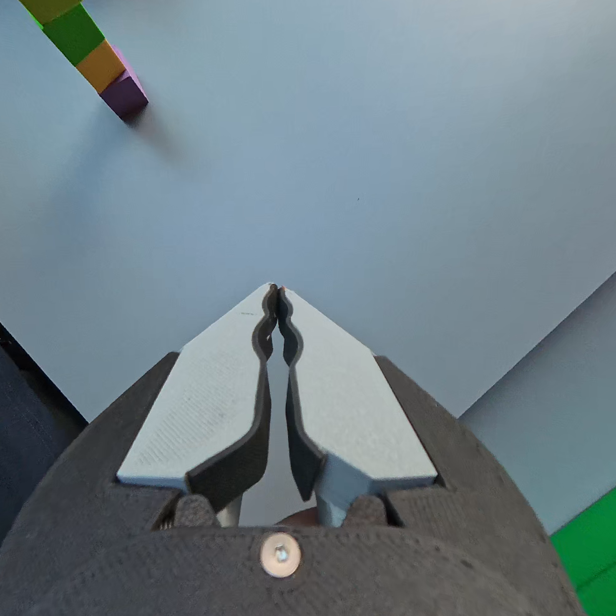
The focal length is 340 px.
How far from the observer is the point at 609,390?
28.2 cm

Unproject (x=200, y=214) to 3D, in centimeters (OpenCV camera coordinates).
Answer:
(-7.8, -6.6, 23.7)

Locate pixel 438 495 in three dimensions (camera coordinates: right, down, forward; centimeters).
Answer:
(2.4, 3.5, 6.3)

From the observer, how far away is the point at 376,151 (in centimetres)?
23.7

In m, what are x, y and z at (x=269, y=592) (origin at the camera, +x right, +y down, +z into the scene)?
(-0.006, 0.039, 0.044)

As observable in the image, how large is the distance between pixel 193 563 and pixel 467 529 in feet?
0.148

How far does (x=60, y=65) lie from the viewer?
24.7 cm

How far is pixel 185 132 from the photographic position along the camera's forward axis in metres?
0.242

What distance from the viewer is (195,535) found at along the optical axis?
0.160ft

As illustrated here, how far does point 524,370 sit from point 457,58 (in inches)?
9.12

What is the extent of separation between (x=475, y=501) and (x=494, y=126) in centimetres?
24.8

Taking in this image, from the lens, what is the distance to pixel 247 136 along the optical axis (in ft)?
0.788

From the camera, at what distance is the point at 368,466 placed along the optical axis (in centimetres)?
6.6

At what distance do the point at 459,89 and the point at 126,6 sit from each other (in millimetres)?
248

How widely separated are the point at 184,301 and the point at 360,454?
7.65 inches

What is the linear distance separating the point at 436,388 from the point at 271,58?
25.3cm

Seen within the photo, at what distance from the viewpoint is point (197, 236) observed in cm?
23.6

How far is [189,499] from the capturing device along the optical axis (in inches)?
2.22
